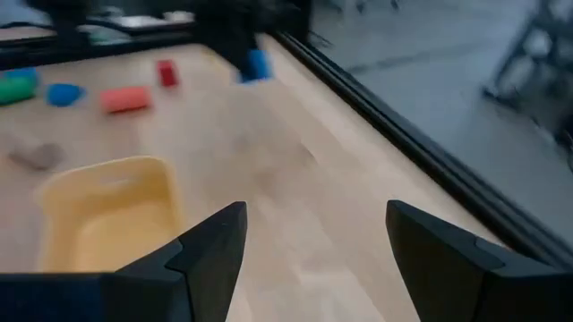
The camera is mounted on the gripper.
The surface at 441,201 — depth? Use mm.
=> 326 mm
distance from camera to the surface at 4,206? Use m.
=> 0.284 m
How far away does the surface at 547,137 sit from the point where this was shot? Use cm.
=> 187.9 cm
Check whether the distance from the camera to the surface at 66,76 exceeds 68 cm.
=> no
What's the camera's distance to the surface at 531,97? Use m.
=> 2.173 m
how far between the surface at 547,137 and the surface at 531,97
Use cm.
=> 46.5 cm
